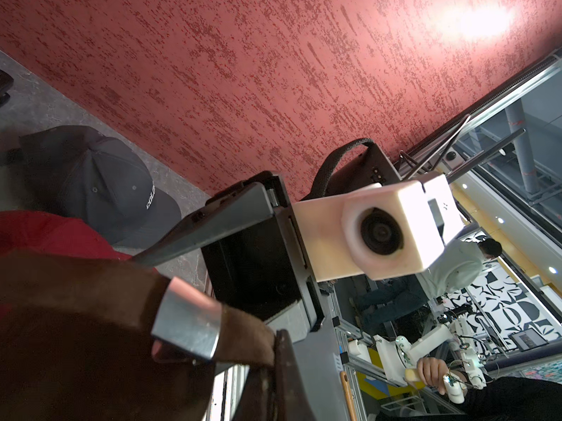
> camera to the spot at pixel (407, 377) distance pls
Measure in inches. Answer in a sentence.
That's 32.1in.
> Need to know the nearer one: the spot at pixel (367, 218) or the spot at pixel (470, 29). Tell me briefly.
The spot at pixel (367, 218), by the look of it.
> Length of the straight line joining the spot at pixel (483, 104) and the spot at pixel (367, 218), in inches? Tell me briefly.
About 30.0in, straight-line.
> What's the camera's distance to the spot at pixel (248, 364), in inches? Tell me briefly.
Roughly 2.9in from the viewpoint.
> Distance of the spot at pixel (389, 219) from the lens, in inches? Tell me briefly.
Somewhere near 3.9in.
